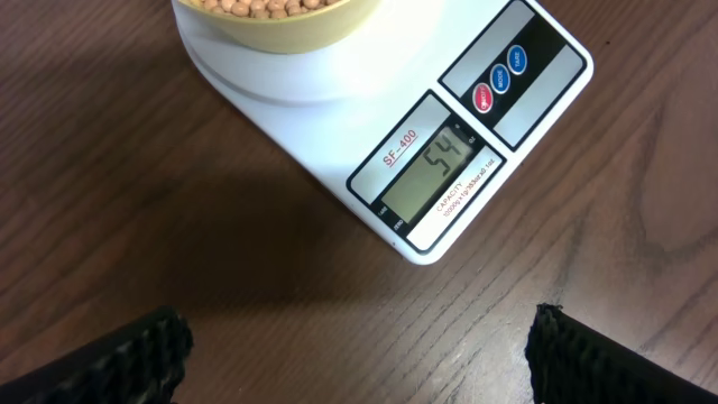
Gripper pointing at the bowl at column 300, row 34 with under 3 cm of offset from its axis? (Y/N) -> N
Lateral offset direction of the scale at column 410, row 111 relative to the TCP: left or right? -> right
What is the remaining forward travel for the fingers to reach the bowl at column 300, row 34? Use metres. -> about 0.09 m
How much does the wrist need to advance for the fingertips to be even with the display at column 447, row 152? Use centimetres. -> about 11 cm
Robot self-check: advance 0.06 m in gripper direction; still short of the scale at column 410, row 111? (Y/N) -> Y
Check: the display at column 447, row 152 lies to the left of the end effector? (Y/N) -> N
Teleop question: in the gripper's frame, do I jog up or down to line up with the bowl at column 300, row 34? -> up
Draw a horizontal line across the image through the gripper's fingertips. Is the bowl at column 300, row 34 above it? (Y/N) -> Y
